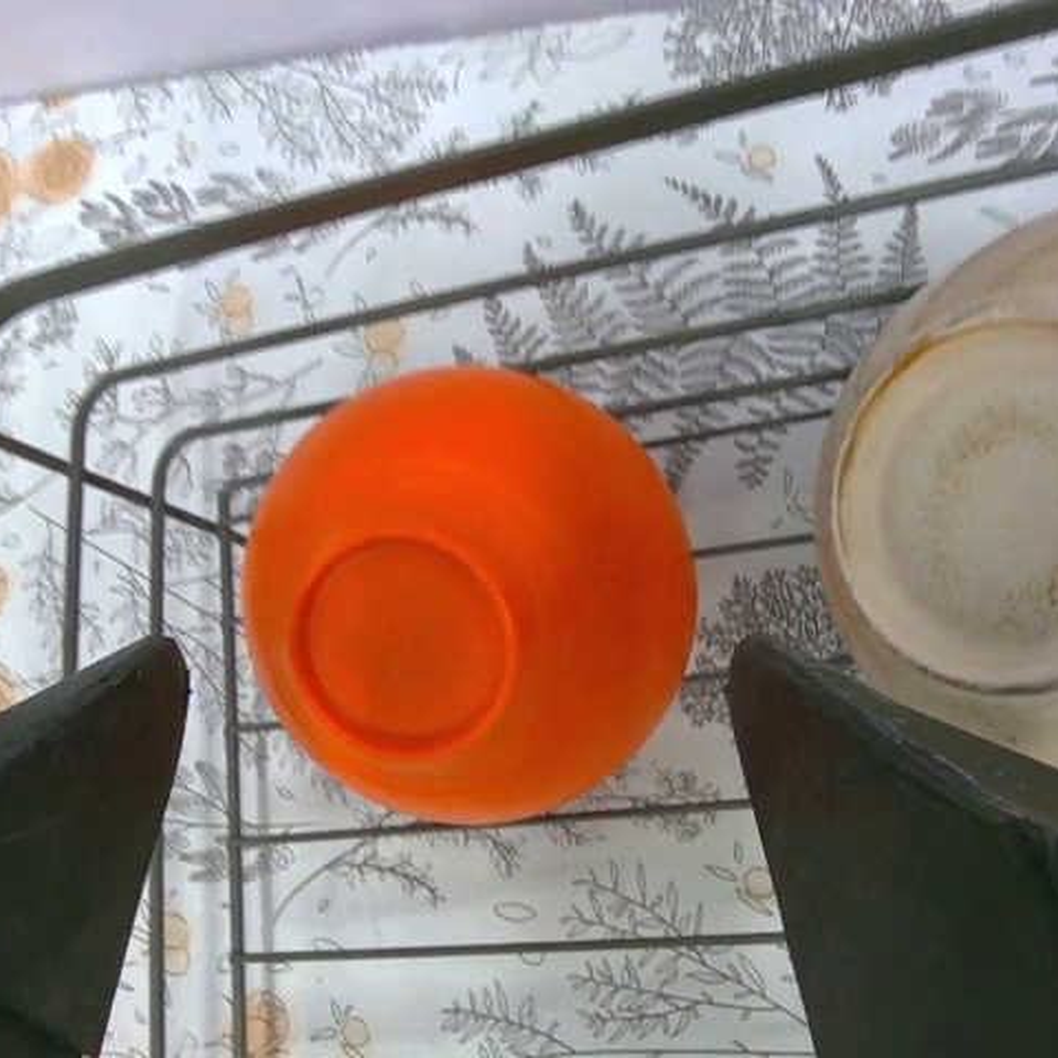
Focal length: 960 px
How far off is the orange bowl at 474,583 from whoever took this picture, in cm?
18.5 cm.
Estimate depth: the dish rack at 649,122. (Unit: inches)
7.0 in.
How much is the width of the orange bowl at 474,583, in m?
0.097 m.
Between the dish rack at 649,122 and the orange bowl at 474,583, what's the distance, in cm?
9.2 cm.
